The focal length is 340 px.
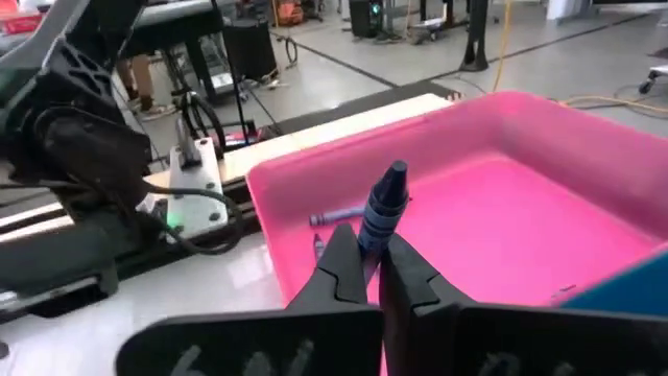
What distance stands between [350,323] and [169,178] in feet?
1.179

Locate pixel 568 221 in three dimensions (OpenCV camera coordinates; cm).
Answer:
(17.7, 2.5, 25.7)

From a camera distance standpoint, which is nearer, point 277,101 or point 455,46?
point 277,101

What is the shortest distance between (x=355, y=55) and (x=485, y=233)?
3.947 meters

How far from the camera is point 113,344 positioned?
8.85 inches

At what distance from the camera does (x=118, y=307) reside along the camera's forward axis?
249mm

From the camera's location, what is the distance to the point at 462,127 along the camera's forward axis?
12.51 inches

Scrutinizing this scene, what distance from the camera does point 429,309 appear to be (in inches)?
2.37

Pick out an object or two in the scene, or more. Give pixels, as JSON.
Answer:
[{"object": "grey-blue crayon", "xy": [385, 204]}]

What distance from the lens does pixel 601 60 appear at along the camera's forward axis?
290.6 centimetres

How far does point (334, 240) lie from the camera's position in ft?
0.311

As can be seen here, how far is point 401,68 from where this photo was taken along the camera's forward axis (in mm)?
3281

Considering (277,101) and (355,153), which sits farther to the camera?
(277,101)

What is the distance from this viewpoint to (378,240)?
0.285 feet

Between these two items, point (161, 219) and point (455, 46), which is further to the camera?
point (455, 46)

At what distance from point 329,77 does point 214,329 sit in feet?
11.354

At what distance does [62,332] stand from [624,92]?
317.4 centimetres

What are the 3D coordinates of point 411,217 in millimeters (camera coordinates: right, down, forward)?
(63, 24, 284)
